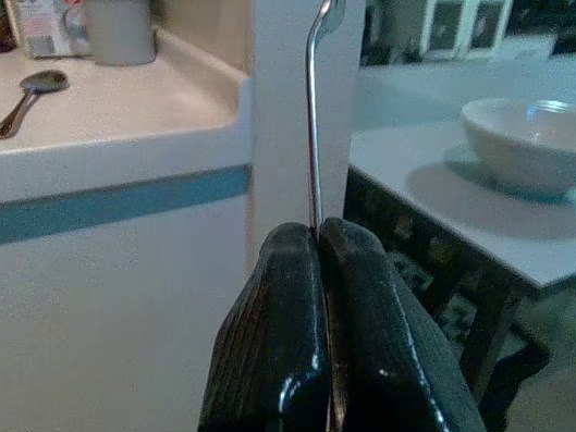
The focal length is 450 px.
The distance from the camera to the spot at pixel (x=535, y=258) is 13.7 inches.
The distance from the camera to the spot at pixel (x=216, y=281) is 16.4 inches.
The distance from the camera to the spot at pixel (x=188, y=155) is 13.0 inches.
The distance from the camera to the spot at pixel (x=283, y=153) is 14.6 inches.
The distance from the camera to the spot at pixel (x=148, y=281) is 15.1 inches.
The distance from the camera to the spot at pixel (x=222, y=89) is 14.1 inches.
